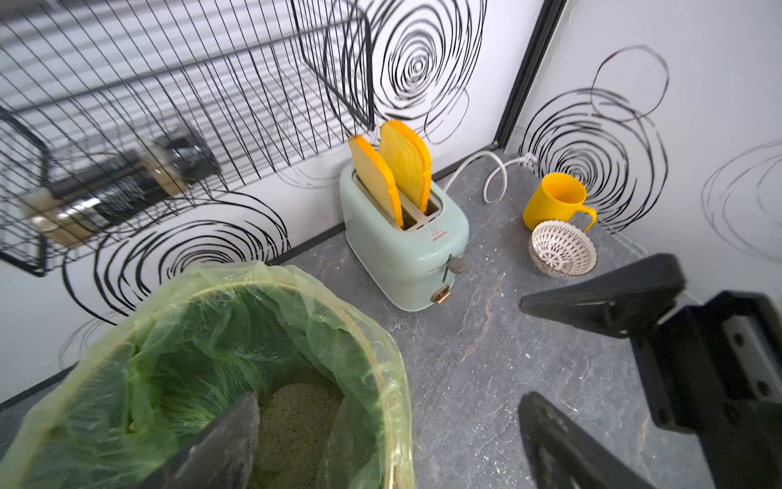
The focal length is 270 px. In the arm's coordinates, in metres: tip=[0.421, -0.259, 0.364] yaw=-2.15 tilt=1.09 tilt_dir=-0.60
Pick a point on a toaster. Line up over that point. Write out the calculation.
Toaster: at (408, 257)
Where the gripper would land: (384, 426)
Offset right in the image: about 0.033 m
Offset up in the image: about 0.187 m
Image right, in the arm's axes = (cos(yaw), sin(yaw)) = (cos(-2.15), sin(-2.15)) = (-0.547, -0.837)
Image up, in the arm's axes = (-sin(yaw), cos(yaw)) = (0.837, -0.547)
Move = offset right * image right + offset up * image up = 0.033 * (-0.547, -0.837) + 0.187 * (0.837, -0.547) = (0.138, -0.130) m
Target = tip + move = (0.421, -0.259) + (0.138, -0.130) = (0.559, -0.389) m
Length of the move = sqrt(0.138^2 + (-0.130)^2) = 0.190 m
Lined up before the move (within 0.02 m)? 0.190 >= 0.02, so no
